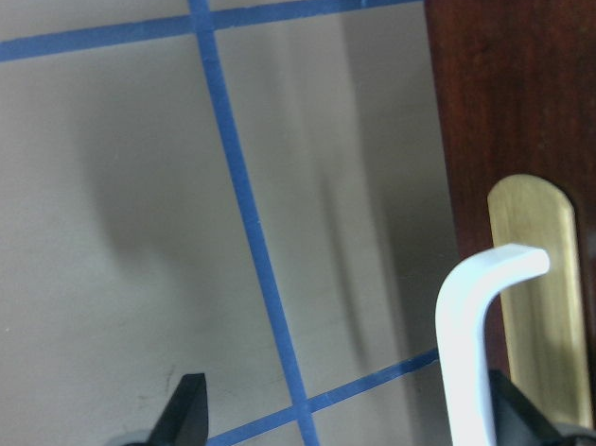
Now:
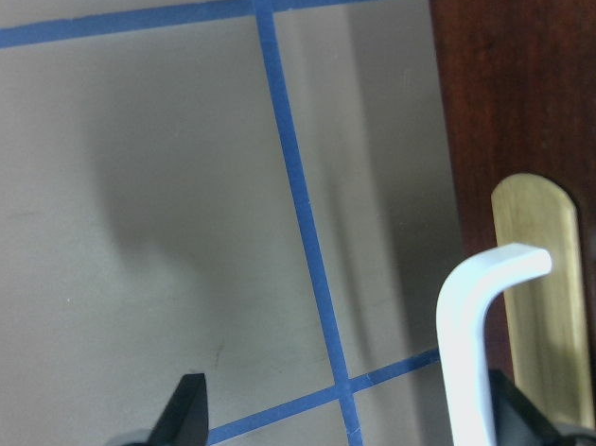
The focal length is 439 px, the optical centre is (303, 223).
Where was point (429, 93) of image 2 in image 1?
[381, 106]
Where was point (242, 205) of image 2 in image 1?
[189, 226]
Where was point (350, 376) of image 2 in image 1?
[308, 396]
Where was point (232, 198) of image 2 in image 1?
[177, 220]
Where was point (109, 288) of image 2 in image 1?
[50, 316]
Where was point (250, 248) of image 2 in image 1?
[198, 270]
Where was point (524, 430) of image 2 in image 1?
on the gripper
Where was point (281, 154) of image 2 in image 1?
[228, 173]
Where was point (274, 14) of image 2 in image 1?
[216, 32]
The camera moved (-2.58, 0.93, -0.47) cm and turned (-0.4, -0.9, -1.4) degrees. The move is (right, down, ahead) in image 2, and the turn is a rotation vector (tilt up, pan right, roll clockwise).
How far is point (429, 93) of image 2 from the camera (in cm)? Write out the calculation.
In image 1: (381, 106)
Lens distortion: small
Without the rotation = (381, 106) rotated by (0.4, 0.9, 1.4) degrees = (391, 104)
Shift in x = 391 - 429 = -38 px
Pixels from centre = 391 - 303 = 88 px
Depth = (focal length × move right - pixels from centre × move ahead) / shift = (439 × (-2.58) - 88 × (-0.47)) / (-38) = (-1132.62 - (-41.36)) / (-38) = -1091.26 / (-38) = 28.7 cm
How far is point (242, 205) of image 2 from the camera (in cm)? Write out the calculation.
In image 1: (189, 226)
Lens distortion: small
Without the rotation = (189, 226) rotated by (0.4, 0.9, 1.4) degrees = (196, 220)
Shift in x = 196 - 242 = -46 px
Pixels from centre = 196 - 303 = -107 px
Depth = (focal length × move right - pixels from centre × move ahead) / shift = (439 × (-2.58) - (-107) × (-0.47)) / (-46) = (-1132.62 - 50.29) / (-46) = -1182.91 / (-46) = 25.7 cm
